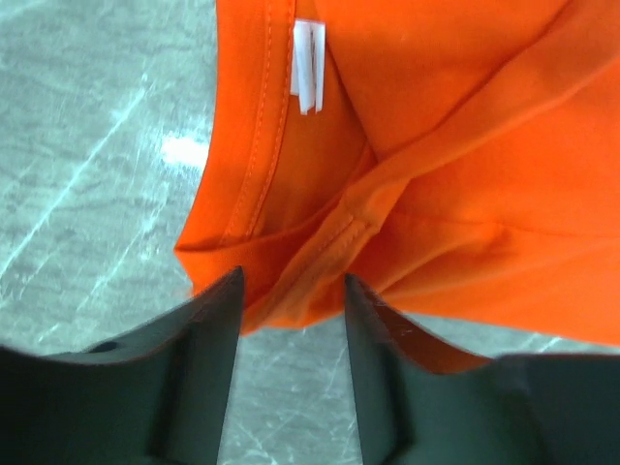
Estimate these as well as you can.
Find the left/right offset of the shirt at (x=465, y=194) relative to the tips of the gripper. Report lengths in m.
Approximately 0.065 m right.
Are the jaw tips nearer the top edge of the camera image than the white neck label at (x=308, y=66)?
No.
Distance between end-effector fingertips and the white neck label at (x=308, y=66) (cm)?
It's 8.0 cm.
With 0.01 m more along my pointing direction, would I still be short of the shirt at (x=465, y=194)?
Yes
